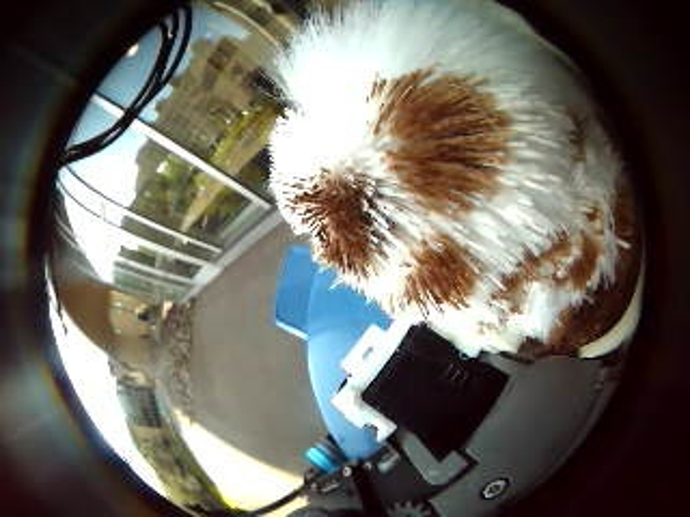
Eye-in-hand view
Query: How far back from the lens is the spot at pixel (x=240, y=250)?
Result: 79 in
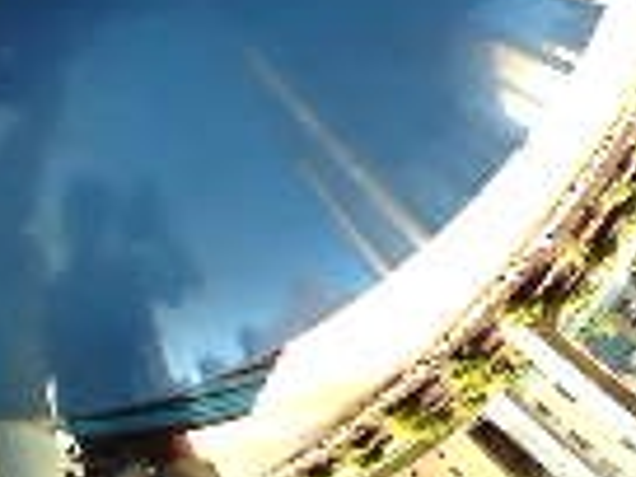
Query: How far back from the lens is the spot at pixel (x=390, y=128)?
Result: 7 in
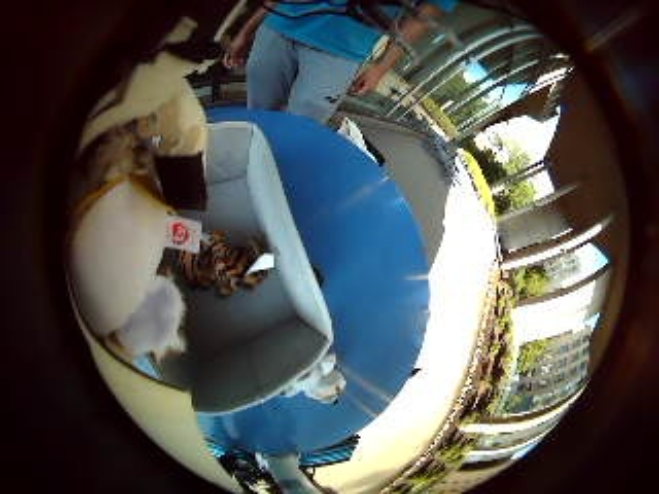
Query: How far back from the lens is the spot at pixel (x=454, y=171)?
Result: 169 in
